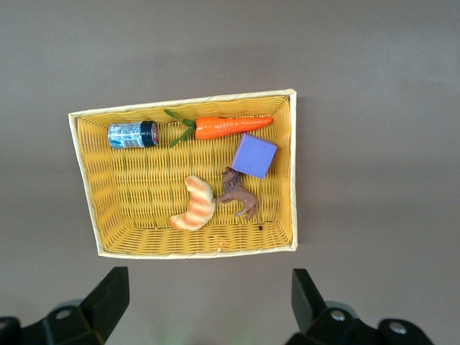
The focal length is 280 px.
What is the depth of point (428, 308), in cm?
59.4
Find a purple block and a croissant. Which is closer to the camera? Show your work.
Purple block: at (254, 154), depth ≈ 47.9 cm
Croissant: at (202, 208), depth ≈ 53.3 cm
Depths: 47.9 < 53.3
Answer: purple block
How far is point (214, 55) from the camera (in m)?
0.51
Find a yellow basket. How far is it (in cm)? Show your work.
Location: (134, 187)
Edges: (85, 189), (294, 169)
Span in the image = √((294 − 85)² + (189 − 169)²) = 210 px
Real span ≈ 38.1 cm
Distance = focal length × real span ÷ span in the image = 280 × 38.1 ÷ 210 = 50.8 cm
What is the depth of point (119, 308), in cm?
13.7
